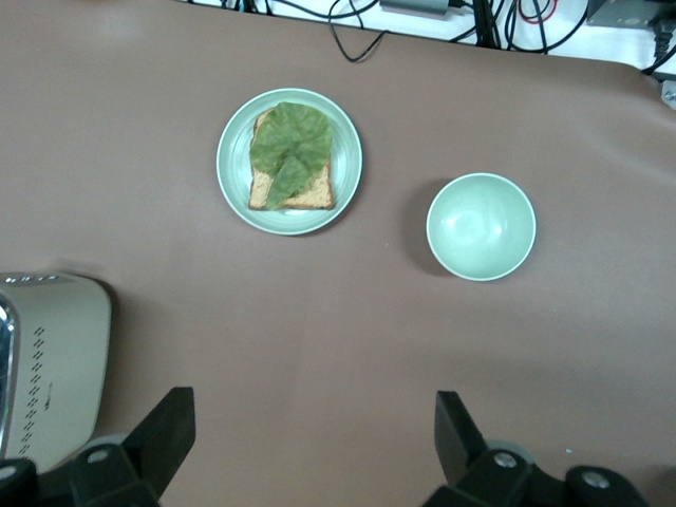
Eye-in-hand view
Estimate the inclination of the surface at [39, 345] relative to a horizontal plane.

about 88 degrees

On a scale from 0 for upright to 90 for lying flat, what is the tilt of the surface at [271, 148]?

about 83 degrees

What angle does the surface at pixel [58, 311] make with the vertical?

about 2 degrees

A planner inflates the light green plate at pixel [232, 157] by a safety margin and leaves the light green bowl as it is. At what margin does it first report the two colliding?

about 9.9 cm

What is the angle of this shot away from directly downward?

about 4 degrees

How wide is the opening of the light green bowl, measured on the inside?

about 12.5 cm

